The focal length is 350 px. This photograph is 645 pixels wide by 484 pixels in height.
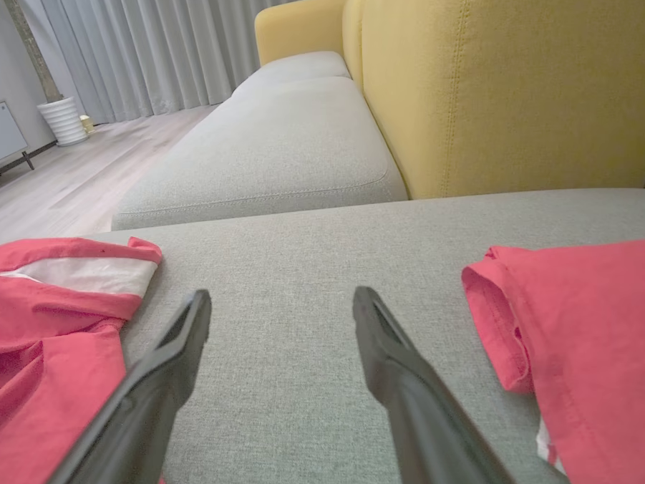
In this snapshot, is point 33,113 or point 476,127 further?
point 33,113

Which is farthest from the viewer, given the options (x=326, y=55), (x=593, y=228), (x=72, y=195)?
(x=326, y=55)

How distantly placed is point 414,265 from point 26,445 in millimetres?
297

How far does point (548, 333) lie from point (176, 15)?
400.6 centimetres

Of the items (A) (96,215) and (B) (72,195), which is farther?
(B) (72,195)

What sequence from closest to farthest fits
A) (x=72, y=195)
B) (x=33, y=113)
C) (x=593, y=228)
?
(x=593, y=228) → (x=72, y=195) → (x=33, y=113)

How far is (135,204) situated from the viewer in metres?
0.633

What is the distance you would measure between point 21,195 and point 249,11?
8.266ft

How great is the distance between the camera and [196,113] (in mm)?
3304

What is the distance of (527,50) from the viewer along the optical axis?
1.484ft

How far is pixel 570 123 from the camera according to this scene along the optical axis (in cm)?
49.2

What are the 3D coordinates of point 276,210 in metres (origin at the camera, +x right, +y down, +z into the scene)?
(-0.080, -0.053, 0.611)

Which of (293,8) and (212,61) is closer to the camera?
(293,8)

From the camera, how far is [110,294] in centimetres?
26.4

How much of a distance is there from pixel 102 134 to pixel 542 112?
12.223 feet

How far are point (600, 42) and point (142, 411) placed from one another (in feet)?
1.902

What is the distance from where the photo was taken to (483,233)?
1.149 ft

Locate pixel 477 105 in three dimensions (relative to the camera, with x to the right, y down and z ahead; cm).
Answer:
(19.5, -17.3, 49.1)

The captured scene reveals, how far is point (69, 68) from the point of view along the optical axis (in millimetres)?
3398

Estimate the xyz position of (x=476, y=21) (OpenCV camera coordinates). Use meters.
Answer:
(0.178, -0.256, 0.450)

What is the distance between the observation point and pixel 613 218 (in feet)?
1.190

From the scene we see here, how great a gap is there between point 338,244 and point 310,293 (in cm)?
8.2

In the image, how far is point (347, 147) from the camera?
70.3 centimetres
